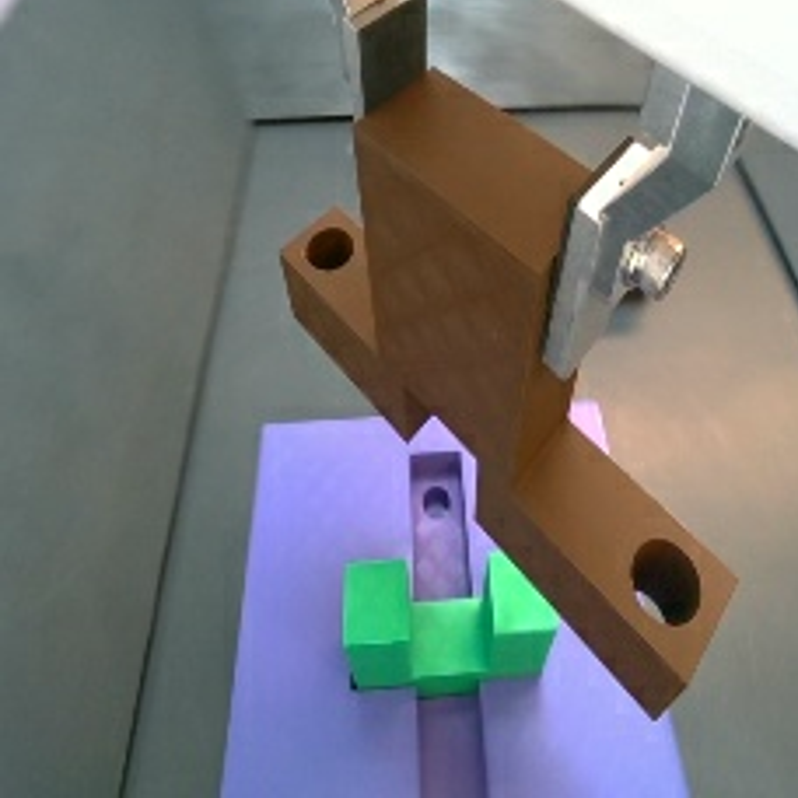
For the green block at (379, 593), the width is 3 cm.
